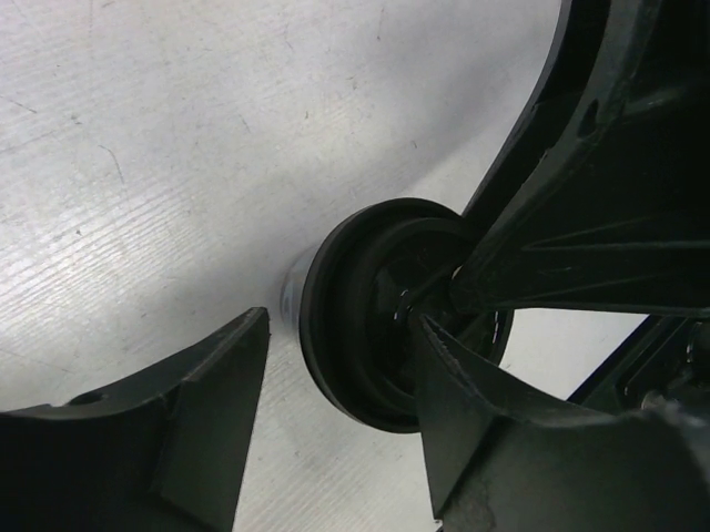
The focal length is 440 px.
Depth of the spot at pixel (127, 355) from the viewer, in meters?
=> 0.214 m
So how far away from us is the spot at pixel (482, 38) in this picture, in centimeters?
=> 29.8 cm
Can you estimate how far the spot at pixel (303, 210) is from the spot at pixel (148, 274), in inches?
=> 3.5 in
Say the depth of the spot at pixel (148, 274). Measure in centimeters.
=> 21.8 cm
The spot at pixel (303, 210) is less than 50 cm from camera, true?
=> yes
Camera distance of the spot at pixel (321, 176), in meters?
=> 0.253 m
